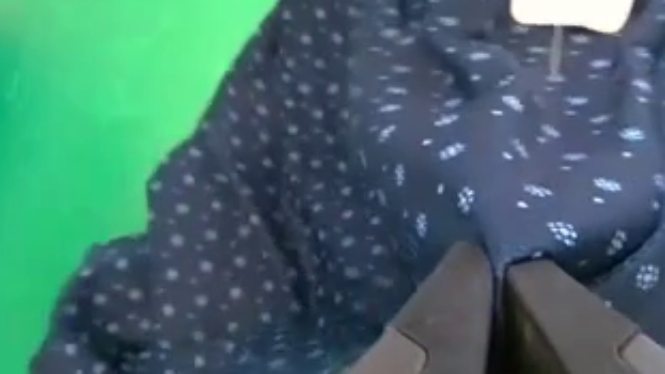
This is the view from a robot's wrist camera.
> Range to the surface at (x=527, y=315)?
7.8cm
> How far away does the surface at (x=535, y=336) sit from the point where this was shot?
7.4cm
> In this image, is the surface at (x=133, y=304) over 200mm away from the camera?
yes
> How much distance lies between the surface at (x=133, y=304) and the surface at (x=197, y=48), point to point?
15.7cm
